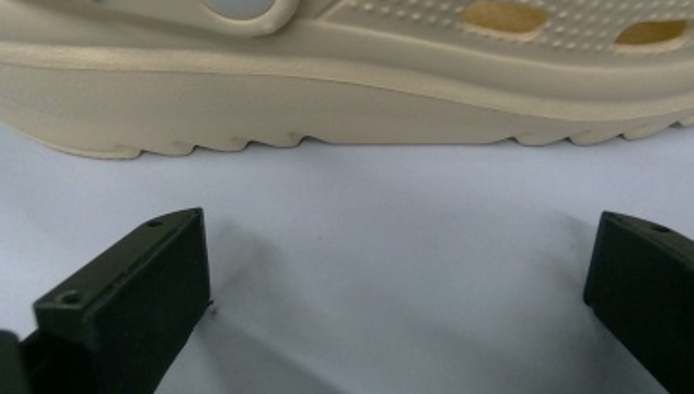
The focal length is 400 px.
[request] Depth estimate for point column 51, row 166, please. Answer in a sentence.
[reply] Point column 51, row 166 lies at roughly 12.7 centimetres from the camera.
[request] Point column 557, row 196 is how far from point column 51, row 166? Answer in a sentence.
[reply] The Euclidean distance from point column 51, row 166 to point column 557, row 196 measures 15.3 centimetres.
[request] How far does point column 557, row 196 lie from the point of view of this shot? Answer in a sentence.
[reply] From the viewpoint of this photo, point column 557, row 196 is 11.3 centimetres away.
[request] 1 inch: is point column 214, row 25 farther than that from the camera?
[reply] yes
